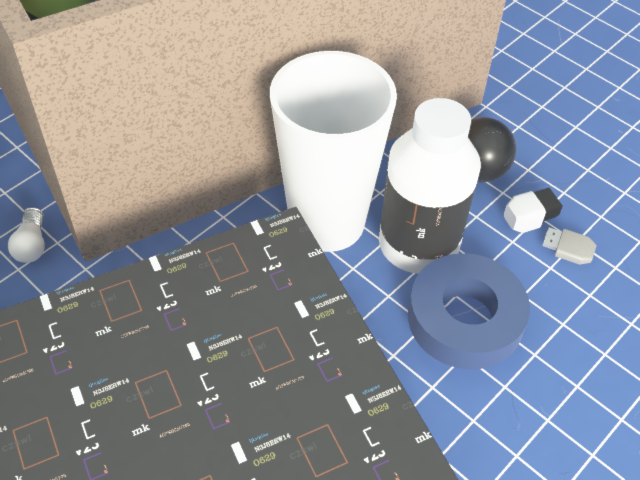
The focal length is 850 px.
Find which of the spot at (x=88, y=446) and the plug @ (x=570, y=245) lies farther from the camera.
plug @ (x=570, y=245)
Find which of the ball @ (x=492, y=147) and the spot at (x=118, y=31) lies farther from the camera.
ball @ (x=492, y=147)
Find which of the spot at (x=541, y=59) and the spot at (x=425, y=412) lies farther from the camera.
spot at (x=541, y=59)
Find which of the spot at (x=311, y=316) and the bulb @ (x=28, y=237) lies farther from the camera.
bulb @ (x=28, y=237)
